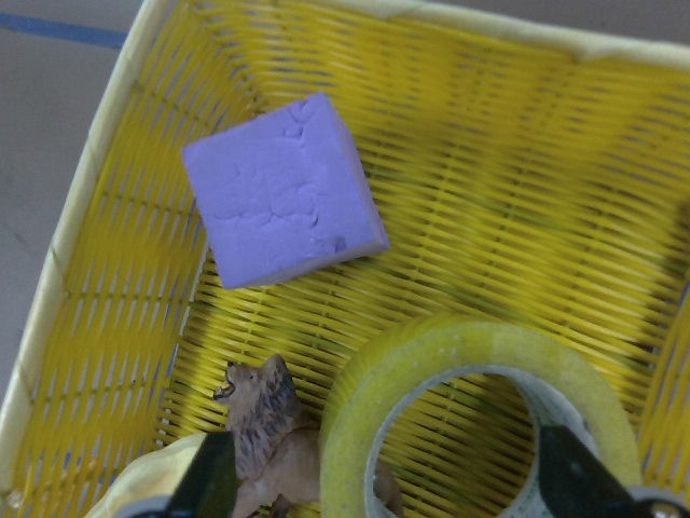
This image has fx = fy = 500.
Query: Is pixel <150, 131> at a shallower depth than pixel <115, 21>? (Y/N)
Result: Y
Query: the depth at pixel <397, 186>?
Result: 222 mm
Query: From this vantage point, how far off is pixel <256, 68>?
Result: 223 mm
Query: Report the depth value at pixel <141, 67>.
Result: 193 mm
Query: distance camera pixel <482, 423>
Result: 209 mm
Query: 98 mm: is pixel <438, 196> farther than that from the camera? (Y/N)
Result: Y
